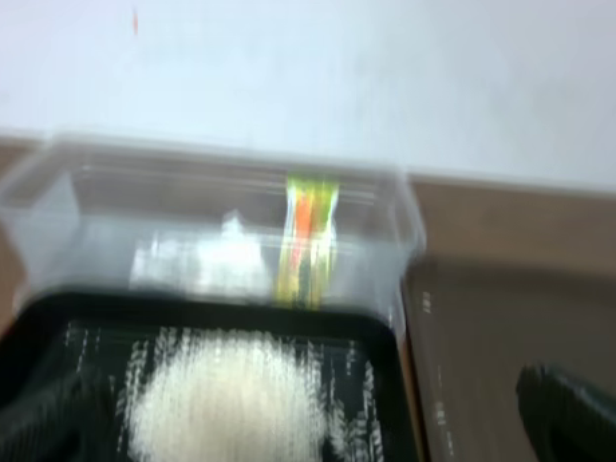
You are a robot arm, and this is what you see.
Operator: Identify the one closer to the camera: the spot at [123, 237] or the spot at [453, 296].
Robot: It's the spot at [123, 237].
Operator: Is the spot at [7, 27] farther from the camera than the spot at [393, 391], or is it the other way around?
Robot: My answer is the spot at [7, 27].
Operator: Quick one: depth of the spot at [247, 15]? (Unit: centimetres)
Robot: It's about 52.0 centimetres away.
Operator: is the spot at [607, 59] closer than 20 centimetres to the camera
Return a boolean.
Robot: False
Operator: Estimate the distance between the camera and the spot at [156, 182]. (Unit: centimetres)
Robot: The camera is 42.5 centimetres from the spot at [156, 182].
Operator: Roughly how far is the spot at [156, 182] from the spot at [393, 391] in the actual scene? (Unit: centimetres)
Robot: They're about 28.9 centimetres apart.
